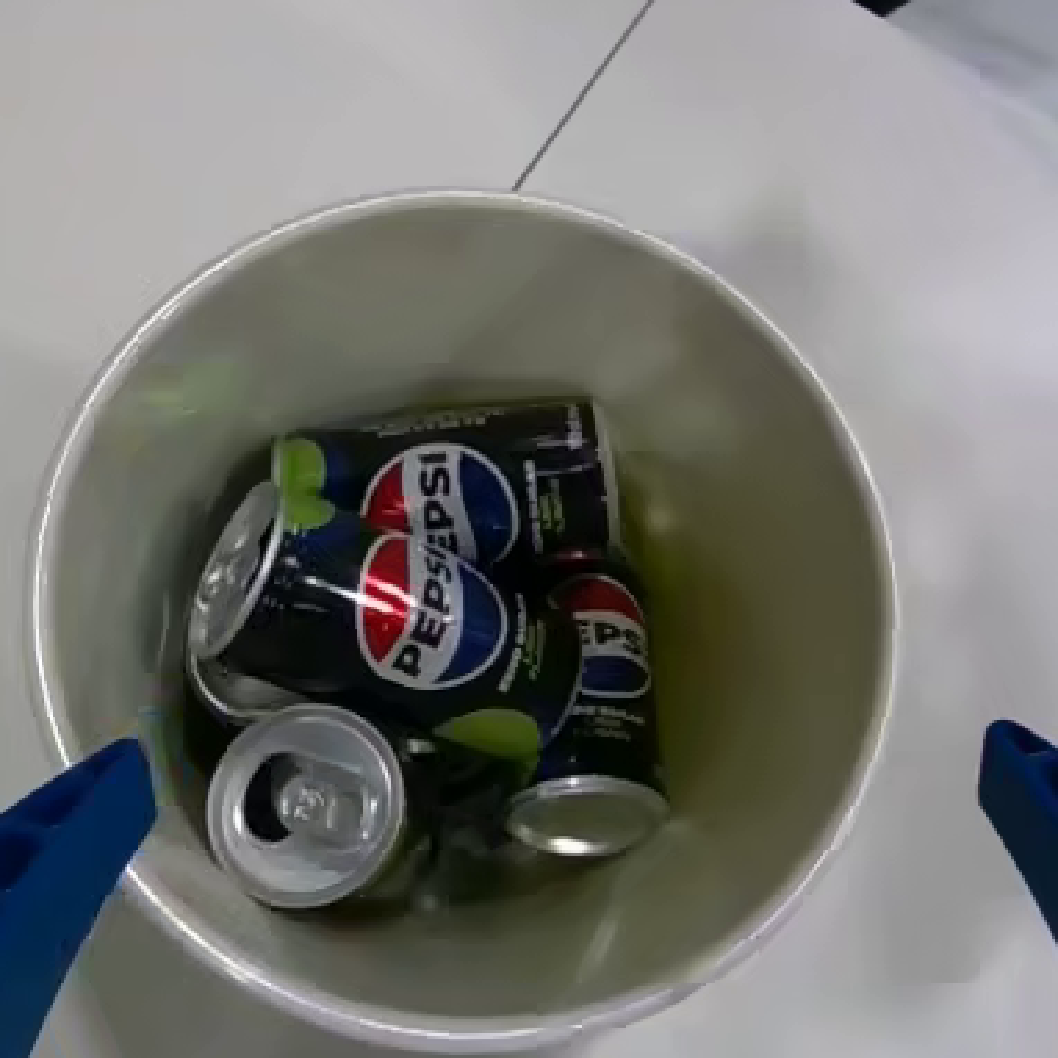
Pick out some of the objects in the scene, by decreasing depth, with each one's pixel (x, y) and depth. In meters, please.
1. black pepsi can: [491, 486]; 0.335 m
2. white bucket: [760, 535]; 0.331 m
3. black pepsi can: [596, 790]; 0.317 m
4. black pepsi can: [303, 596]; 0.289 m

